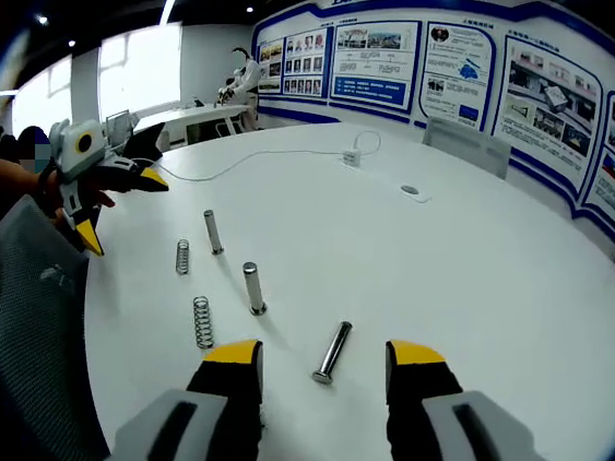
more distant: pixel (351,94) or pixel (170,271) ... pixel (351,94)
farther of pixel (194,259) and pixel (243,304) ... pixel (194,259)
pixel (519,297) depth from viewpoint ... 0.207 meters
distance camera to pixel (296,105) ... 3.191 meters
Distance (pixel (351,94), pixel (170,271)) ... 2.758 meters
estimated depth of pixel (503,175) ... 0.727 meters
